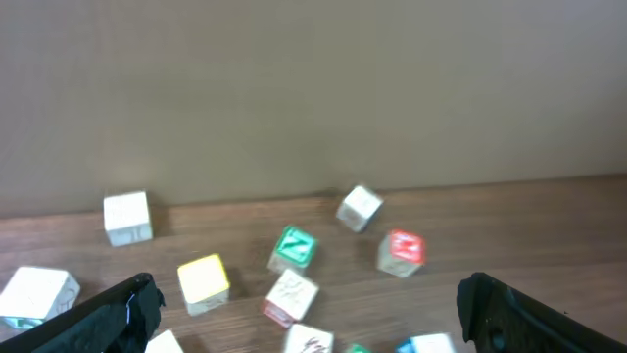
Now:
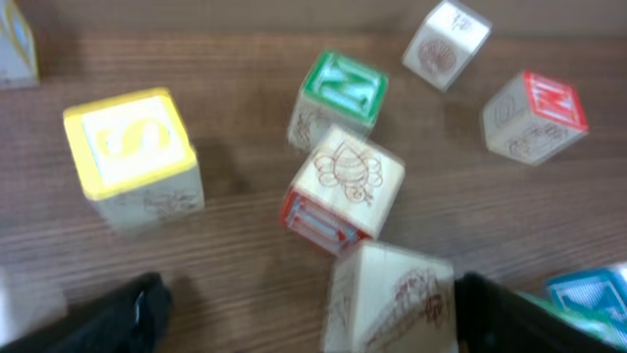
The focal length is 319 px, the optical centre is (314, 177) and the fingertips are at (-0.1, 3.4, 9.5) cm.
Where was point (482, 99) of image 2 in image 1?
[380, 237]
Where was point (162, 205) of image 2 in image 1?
[210, 304]
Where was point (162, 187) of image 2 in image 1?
[212, 298]
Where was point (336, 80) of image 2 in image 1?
[291, 243]
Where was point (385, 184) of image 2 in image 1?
[307, 296]
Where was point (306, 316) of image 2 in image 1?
out of view
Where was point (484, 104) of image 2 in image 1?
[380, 242]
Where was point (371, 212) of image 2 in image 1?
[299, 309]
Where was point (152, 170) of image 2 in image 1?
[211, 292]
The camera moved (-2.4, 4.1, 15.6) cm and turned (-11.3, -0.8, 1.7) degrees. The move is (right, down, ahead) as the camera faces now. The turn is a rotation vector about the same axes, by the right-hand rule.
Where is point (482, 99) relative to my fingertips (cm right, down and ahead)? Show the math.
Same point in image 1: (380, 237)
Lens distortion: small
Without the rotation = (380, 237) rotated by (11.3, 0.8, -1.7) degrees = (384, 171)
Parallax in x = 384 - 482 = -98 px
Pixels from centre = 384 - 314 = 70 px
Depth = (focal length · move right - pixels from centre · move ahead) / parallax = (319 · (-2.4) - 70 · 15.6) / (-98) = (-765.6 - 1092) / (-98) = -1857.6 / (-98) = 19.0 cm
Right of the camera = (x - centre x) · depth / focal length = (482 - 314) · 19.0 / 319 = 10.0 cm
Down from the camera = (y - centre y) · depth / focal length = (99 - 177) · 19.0 / 319 = -4.6 cm
Offset = (right, down, depth) - fingertips = (10.0, -4.6, 19.0) - (-0.1, 3.4, 9.5) = (10.1, -8.0, 9.5) cm
Between the fingers? no
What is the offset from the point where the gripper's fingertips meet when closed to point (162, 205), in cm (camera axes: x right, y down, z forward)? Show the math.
Same point in image 1: (210, 304)
Lens distortion: small
Without the rotation = (210, 304) rotated by (11.3, 0.8, -1.7) degrees = (223, 238)
Parallax in x = 223 - 162 = 61 px
Pixels from centre = 223 - 314 = -91 px
Depth = (focal length · move right - pixels from centre · move ahead) / parallax = (319 · (-2.4) - (-91) · 15.6) / 61 = (-765.6 - (-1419.6)) / 61 = 654 / 61 = 10.7 cm
Right of the camera = (x - centre x) · depth / focal length = (162 - 314) · 10.7 / 319 = -5.1 cm
Down from the camera = (y - centre y) · depth / focal length = (205 - 177) · 10.7 / 319 = 0.9 cm
Offset = (right, down, depth) - fingertips = (-5.1, 0.9, 10.7) - (-0.1, 3.4, 9.5) = (-5.0, -2.5, 1.2) cm
Between the fingers? no
